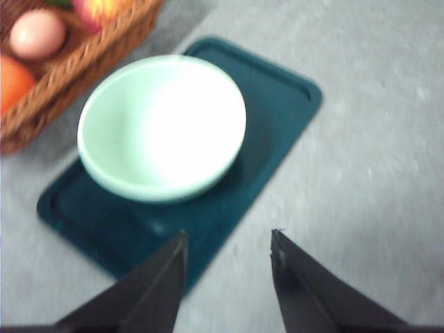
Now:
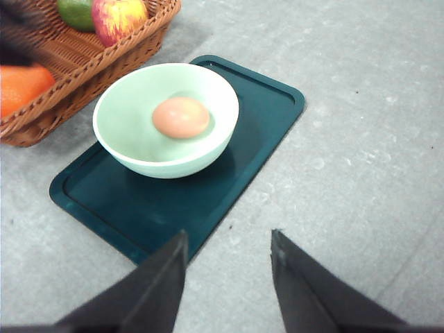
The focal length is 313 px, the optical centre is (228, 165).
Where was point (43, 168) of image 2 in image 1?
[30, 178]
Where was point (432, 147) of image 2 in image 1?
out of view
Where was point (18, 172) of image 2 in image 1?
[4, 183]
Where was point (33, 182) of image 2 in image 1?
[20, 195]
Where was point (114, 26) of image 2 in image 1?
[97, 10]
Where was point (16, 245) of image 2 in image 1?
[6, 269]
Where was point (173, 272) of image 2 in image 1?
on the gripper
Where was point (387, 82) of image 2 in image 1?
[419, 70]
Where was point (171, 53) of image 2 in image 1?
[168, 33]
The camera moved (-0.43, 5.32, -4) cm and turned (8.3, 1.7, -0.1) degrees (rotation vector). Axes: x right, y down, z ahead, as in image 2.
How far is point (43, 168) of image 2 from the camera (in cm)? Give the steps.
In image 1: (30, 178)
Lens distortion: small
Without the rotation = (30, 178) rotated by (-8.3, -1.7, 0.1) degrees = (13, 224)
Disparity in y = 224 - 168 = 56 px
Pixels from centre = 224 - 165 = 59 px
Depth = (focal length * move down - pixels from centre * move ahead) / disparity = (313 * 5.32 - 59 * (-4)) / 56 = (1665.16 - (-236)) / 56 = 1901.16 / 56 = 33.9 cm
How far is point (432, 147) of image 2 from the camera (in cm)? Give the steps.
In image 1: out of view, so can't triangulate
Depth ~ 34.5 cm
